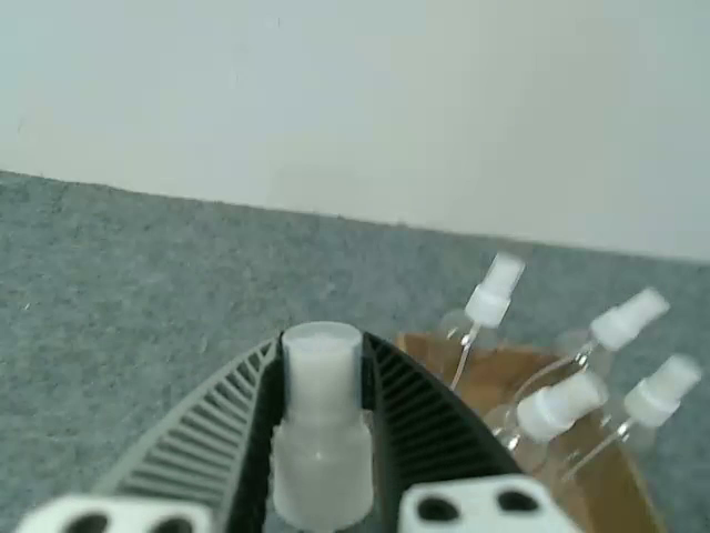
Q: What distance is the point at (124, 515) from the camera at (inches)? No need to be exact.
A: 3 in
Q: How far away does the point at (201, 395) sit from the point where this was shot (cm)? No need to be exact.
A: 10 cm
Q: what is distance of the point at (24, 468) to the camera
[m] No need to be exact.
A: 0.27 m
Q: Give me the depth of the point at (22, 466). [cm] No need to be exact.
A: 27 cm
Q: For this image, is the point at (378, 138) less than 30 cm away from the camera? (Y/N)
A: N
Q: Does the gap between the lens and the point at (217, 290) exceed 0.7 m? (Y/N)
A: N
